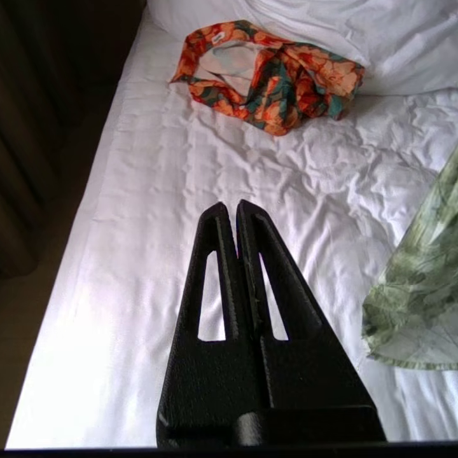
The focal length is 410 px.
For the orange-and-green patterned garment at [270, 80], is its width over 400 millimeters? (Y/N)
N.
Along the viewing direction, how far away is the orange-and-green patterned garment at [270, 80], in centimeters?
89 centimeters.
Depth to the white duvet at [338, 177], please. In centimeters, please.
81 centimeters.
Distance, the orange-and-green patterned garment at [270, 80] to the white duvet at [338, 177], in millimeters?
263 millimeters.
